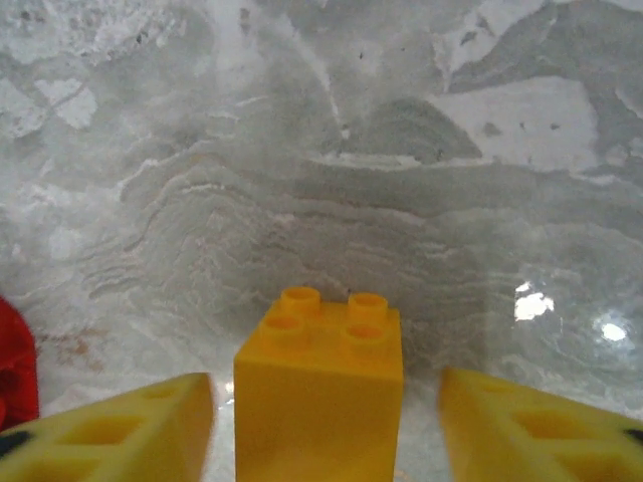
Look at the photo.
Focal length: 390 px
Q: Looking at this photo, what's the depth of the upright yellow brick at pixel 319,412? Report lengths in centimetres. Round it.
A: 7
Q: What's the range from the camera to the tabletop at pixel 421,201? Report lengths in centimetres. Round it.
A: 9
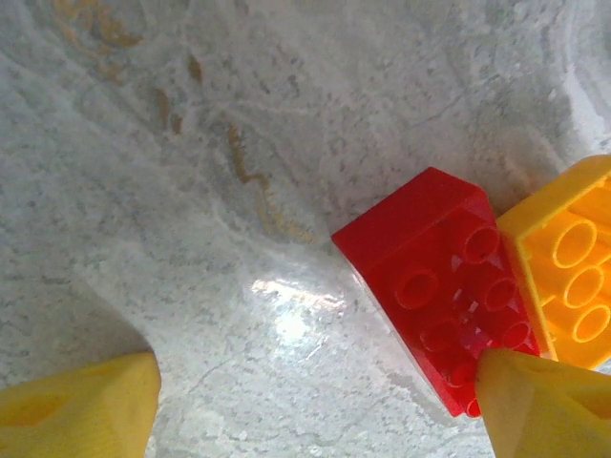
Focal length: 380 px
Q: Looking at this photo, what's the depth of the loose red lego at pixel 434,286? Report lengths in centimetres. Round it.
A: 8
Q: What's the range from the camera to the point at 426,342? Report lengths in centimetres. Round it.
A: 9
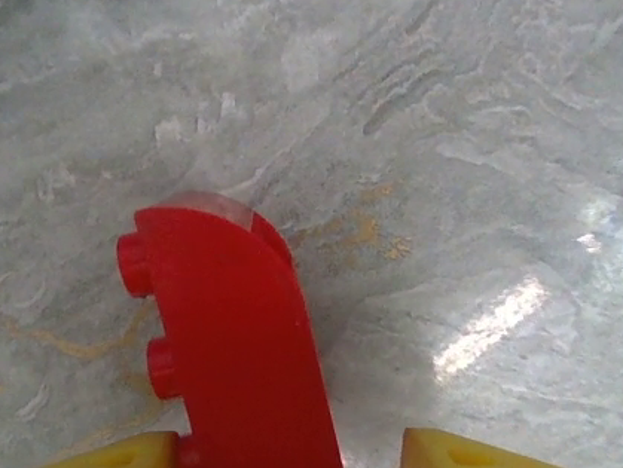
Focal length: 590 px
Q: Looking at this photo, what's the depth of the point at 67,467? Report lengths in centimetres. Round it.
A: 7
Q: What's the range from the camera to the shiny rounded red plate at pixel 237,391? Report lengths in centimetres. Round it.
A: 8
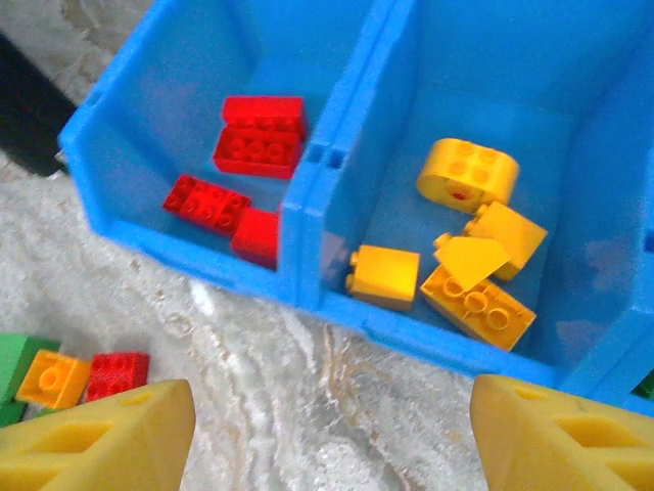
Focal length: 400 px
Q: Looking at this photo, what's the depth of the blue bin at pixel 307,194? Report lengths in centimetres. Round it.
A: 19
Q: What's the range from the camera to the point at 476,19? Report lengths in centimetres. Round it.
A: 27
